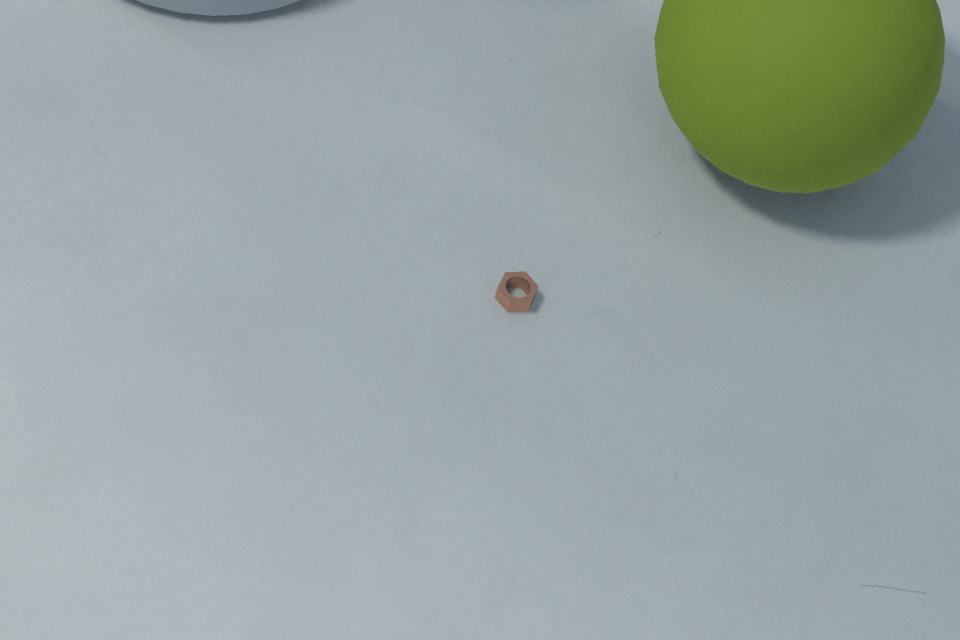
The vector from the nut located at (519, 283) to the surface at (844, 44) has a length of one hundred six millimetres.
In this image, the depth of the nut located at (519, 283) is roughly nine hundred seventy-nine millimetres.
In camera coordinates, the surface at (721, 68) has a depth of nine hundred sixty-five millimetres.
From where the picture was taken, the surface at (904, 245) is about one thousand ten millimetres away.
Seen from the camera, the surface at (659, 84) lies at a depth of nine hundred ninety-six millimetres.
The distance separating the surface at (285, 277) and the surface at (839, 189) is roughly one hundred fifty-nine millimetres.
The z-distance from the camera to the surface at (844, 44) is nine hundred fifty-nine millimetres.
